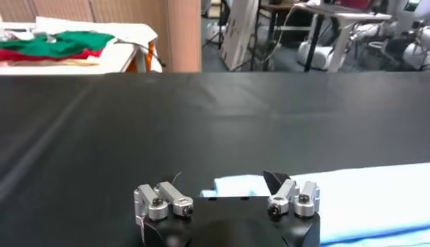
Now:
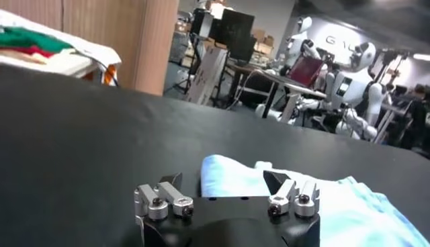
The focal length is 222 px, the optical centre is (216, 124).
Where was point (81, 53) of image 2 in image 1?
[122, 40]
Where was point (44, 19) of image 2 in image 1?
[75, 9]
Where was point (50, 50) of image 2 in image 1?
[98, 48]
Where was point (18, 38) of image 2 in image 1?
[71, 45]
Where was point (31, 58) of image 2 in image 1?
[86, 61]
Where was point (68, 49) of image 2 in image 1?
[111, 40]
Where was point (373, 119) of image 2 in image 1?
out of view
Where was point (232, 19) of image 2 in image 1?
out of view
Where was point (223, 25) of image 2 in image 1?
out of view
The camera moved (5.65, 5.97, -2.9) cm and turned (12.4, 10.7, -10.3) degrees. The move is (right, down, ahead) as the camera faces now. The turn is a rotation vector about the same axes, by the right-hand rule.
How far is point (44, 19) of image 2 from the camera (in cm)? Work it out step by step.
Match in image 1: (75, 9)
Lens distortion: small
Without the rotation = (75, 9) rotated by (-12.4, -10.7, 10.3) degrees = (48, 27)
Shift in y = 27 - 19 = 8 px, too small to triangulate
Depth by eye ≈ 159.0 cm
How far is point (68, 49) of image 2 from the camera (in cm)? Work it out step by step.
Match in image 1: (111, 40)
Lens distortion: small
Without the rotation = (111, 40) rotated by (-12.4, -10.7, 10.3) degrees = (78, 64)
Shift in y = 64 - 49 = 15 px
Pixels from centre = 64 - 124 = -60 px
Depth = (focal length · move down - pixels from centre · move ahead) / shift = (222 · 5.97 - (-60) · (-2.9)) / 15 = (1325.34 - 174) / 15 = 1151.34 / 15 = 76.8 cm
